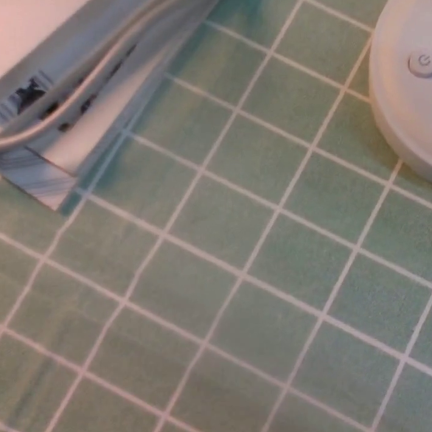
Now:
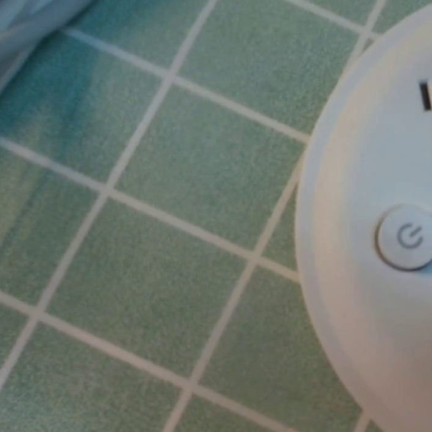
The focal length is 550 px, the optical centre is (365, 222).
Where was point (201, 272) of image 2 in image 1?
[318, 94]
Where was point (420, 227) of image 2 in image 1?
[429, 56]
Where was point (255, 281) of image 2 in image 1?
[345, 99]
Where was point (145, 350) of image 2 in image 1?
[290, 129]
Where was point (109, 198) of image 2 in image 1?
[272, 56]
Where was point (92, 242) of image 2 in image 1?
[263, 77]
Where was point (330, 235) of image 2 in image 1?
[387, 61]
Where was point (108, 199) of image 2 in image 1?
[271, 56]
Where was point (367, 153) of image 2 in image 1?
[405, 25]
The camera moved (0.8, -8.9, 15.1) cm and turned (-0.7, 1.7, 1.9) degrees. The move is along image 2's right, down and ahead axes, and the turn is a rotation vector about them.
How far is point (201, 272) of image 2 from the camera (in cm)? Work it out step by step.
Same point in image 1: (318, 94)
Lens distortion: small
With the camera's turn undone = (318, 94) rotated by (0.7, -1.7, -1.9) degrees = (297, 88)
Disparity in y = 88 − 272 = -184 px
Pixels from centre = 88 − 222 = -134 px
Depth = (focal length × move down − pixels from centre × move ahead) ÷ disparity = (550 × (-8.9) − (-134) × 15.1) ÷ (-184) = (-4895 − (-2023.4)) ÷ (-184) = -2871.6 ÷ (-184) = 15.6 cm
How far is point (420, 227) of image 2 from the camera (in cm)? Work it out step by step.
Same point in image 1: (429, 56)
Lens distortion: small
With the camera's turn undone = (429, 56) rotated by (0.7, -1.7, -1.9) degrees = (407, 47)
Disparity in y = 47 − 227 = -180 px
Pixels from centre = 47 − 222 = -175 px
Depth = (focal length × move down − pixels from centre × move ahead) ÷ disparity = (550 × (-8.9) − (-175) × 15.1) ÷ (-180) = (-4895 − (-2642.5)) ÷ (-180) = -2252.5 ÷ (-180) = 12.5 cm
